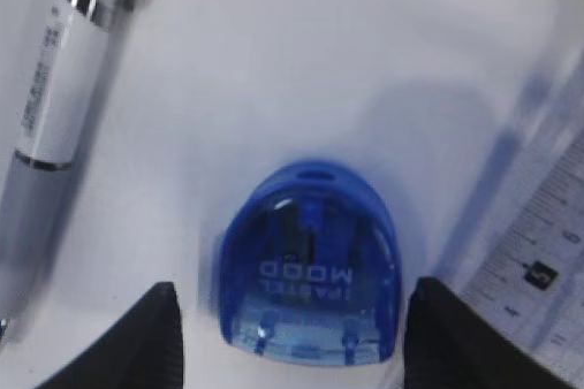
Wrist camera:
To reach the blue translucent pencil sharpener, how far do I go left or right, up or down, forward or back in cm?
0.4 cm to the right, 1.2 cm up and 0.9 cm back
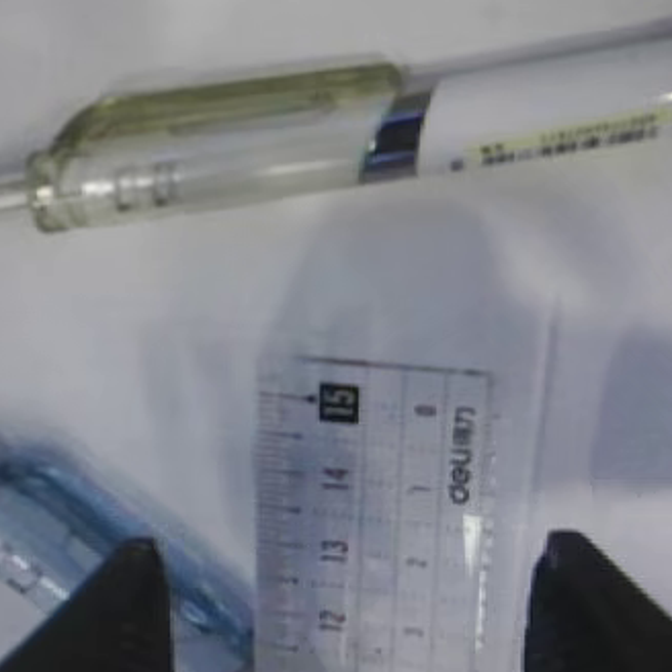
To reach the ruler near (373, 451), how far do I go left or right, up or down, forward or back in cm?
0.4 cm to the right, 1.0 cm up and 0.9 cm forward
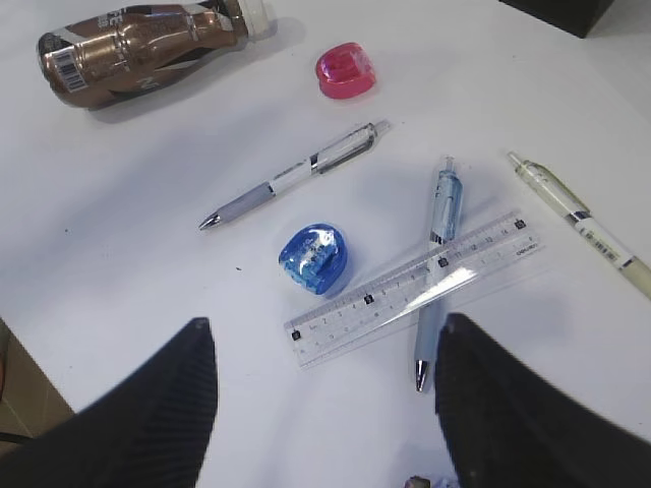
To reach the pink sharpener, how far do I go left or right, up or down, forward or back?
A) 2.1 cm to the left, 2.5 cm down and 27.6 cm forward
B) 2.1 cm to the right, 2.5 cm down and 27.6 cm forward
C) 2.1 cm to the right, 2.5 cm up and 27.6 cm forward
D) 2.1 cm to the left, 2.5 cm up and 27.6 cm forward
C)
